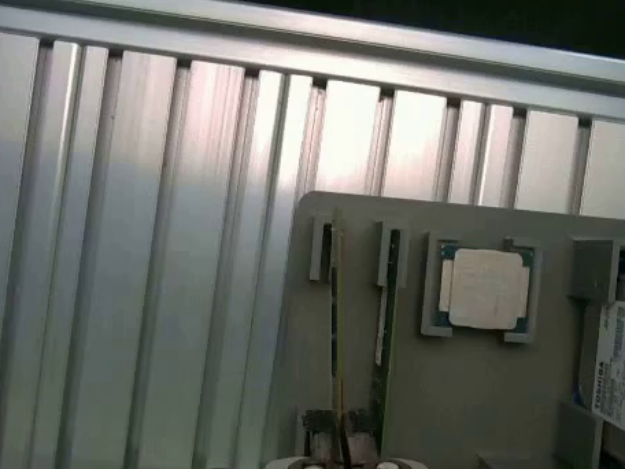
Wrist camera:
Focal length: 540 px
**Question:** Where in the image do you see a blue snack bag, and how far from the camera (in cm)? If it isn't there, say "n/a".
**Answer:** n/a

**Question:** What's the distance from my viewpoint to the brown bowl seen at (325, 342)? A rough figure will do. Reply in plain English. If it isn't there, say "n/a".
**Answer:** n/a

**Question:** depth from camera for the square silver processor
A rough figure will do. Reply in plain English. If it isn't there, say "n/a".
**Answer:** Somewhere near 30 cm.

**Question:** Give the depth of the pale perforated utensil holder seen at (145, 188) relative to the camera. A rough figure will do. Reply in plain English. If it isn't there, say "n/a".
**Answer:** n/a

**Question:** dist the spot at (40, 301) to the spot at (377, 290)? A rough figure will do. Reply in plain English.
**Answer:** My estimate is 19 cm.

